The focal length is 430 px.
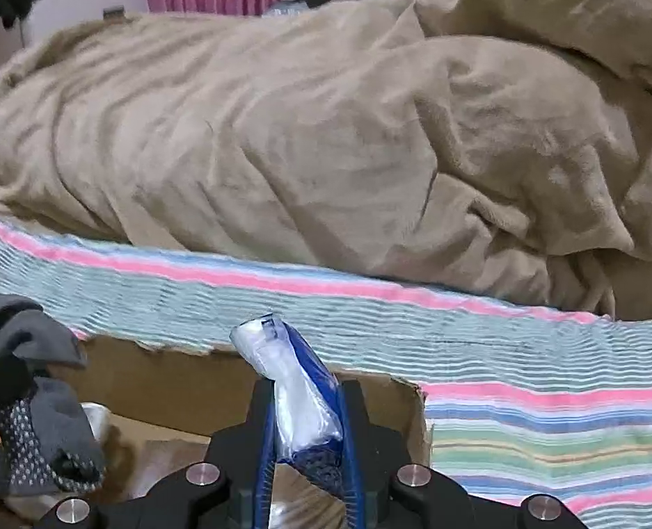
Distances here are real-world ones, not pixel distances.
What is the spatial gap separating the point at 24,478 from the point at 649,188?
450 mm

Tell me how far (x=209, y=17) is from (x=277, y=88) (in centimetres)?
45.0

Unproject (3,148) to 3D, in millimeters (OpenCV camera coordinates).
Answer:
(-451, -171, 465)

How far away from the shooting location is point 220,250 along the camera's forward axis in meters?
0.389

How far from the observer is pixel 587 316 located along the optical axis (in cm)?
31.1

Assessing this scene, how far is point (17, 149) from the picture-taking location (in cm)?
45.3

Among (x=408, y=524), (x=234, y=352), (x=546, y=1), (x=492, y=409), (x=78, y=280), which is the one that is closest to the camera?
(x=408, y=524)

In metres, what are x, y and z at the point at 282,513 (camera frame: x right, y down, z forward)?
(-0.019, 0.113, 0.170)

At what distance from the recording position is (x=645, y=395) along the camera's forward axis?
0.254m

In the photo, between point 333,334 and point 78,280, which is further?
point 78,280

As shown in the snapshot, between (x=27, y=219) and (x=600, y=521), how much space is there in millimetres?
671

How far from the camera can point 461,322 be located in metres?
0.312

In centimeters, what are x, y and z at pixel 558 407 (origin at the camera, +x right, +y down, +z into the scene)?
(16.6, 9.9, 26.1)

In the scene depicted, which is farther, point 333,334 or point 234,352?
point 333,334

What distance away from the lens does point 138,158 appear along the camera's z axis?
16.22 inches

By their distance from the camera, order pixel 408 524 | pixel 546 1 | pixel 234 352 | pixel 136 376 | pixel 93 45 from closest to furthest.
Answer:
pixel 408 524 < pixel 234 352 < pixel 136 376 < pixel 546 1 < pixel 93 45

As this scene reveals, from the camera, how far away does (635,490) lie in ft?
0.694

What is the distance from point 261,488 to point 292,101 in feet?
1.108

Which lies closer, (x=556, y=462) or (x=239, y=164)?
(x=556, y=462)

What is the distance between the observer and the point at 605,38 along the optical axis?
257 mm

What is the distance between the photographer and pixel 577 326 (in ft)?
0.991

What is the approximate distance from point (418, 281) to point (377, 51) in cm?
28.7

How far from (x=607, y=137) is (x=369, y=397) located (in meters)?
0.271
